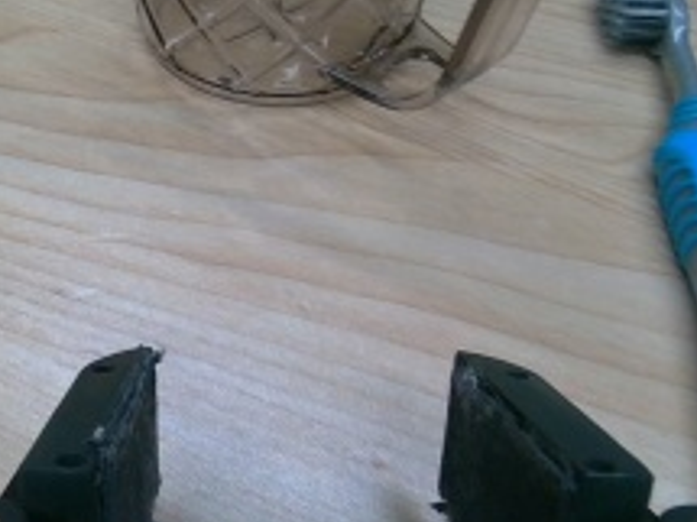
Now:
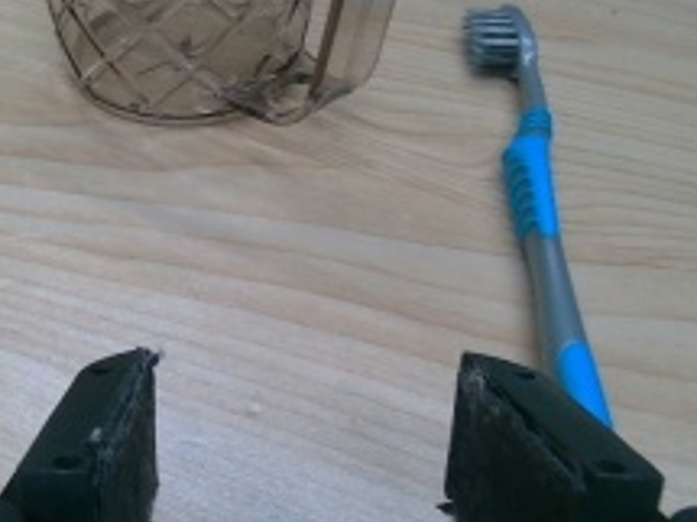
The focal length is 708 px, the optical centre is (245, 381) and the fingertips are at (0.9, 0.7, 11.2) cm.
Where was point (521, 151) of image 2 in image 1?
[681, 148]
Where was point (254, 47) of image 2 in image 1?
[370, 14]
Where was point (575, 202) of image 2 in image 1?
out of view
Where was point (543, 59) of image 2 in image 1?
[692, 34]
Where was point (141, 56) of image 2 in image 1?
[236, 23]
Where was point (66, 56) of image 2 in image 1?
[146, 18]
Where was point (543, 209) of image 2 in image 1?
out of view
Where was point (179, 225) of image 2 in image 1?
[281, 227]
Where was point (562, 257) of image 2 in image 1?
out of view
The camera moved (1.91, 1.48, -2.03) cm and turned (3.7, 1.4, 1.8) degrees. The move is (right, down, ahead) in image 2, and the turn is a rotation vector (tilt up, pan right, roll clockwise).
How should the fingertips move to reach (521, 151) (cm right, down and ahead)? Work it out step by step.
In image 1: (681, 148)
Lens distortion: small
With the camera's turn undone = (681, 148) rotated by (-3.7, -1.4, -1.8) degrees = (643, 188)
Shift in x = 643 − 521 = 122 px
Pixels from centre = 643 − 245 = 398 px
Depth = (focal length × move right − pixels from centre × move ahead) / shift = (708 × 1.91 − 398 × (-2.03)) / 122 = (1352.28 − (-807.94)) / 122 = 2160.22 / 122 = 17.7 cm
Right of the camera = (x − centre x) × depth / focal length = (521 − 245) × 17.7 / 708 = 6.9 cm
Down from the camera = (y − centre y) × depth / focal length = (151 − 381) × 17.7 / 708 = -5.8 cm
From the fingertips = (right, down, depth) − fingertips = (6.9, -5.8, 17.7) − (0.9, 0.7, 11.2) = (6.0, -6.5, 6.5) cm
If I closed now, would that point be between the fingertips? no
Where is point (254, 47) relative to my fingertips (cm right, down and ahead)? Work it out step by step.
In image 1: (370, 14)
Lens distortion: small
With the camera's turn undone = (370, 14) rotated by (-3.7, -1.4, -1.8) degrees = (338, 68)
Shift in x = 338 − 254 = 84 px
Pixels from centre = 338 − 245 = 93 px
Depth = (focal length × move right − pixels from centre × move ahead) / shift = (708 × 1.91 − 93 × (-2.03)) / 84 = (1352.28 − (-188.79)) / 84 = 1541.07 / 84 = 18.3 cm
Right of the camera = (x − centre x) × depth / focal length = (254 − 245) × 18.3 / 708 = 0.2 cm
Down from the camera = (y − centre y) × depth / focal length = (47 − 381) × 18.3 / 708 = -8.6 cm
From the fingertips = (right, down, depth) − fingertips = (0.2, -8.6, 18.3) − (0.9, 0.7, 11.2) = (-0.7, -9.3, 7.1) cm
If I closed now, would that point be between the fingertips? no
